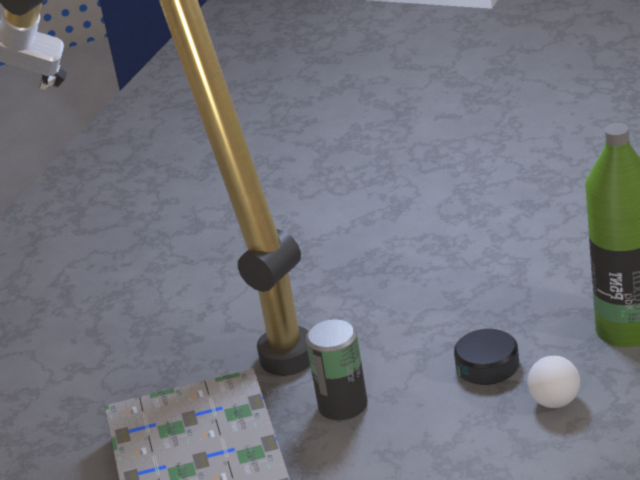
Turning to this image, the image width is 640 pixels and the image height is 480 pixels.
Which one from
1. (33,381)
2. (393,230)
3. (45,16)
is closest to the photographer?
(33,381)

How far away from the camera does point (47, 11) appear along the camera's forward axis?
15.872 feet

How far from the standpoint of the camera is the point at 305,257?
108.33 inches

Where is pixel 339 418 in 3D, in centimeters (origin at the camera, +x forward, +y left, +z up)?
(241.2, -2.5, -23.2)

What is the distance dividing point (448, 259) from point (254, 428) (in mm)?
492

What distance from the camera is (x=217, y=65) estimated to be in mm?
2321

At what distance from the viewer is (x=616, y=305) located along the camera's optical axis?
95.75 inches

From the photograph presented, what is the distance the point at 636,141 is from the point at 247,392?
841 millimetres

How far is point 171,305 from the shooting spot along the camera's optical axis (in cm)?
269.6

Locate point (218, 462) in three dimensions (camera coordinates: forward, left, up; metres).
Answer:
(2.295, 0.125, -0.275)

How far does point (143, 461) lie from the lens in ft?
7.600

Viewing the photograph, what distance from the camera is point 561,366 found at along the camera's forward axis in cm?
234.8

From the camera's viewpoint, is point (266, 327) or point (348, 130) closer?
point (266, 327)

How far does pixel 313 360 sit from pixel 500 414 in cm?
25.0

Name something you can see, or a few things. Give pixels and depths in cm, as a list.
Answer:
- ball [553, 381]: 234.0 cm

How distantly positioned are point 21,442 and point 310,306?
1.493ft

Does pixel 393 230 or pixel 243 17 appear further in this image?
pixel 243 17

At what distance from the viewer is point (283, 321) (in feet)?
8.151
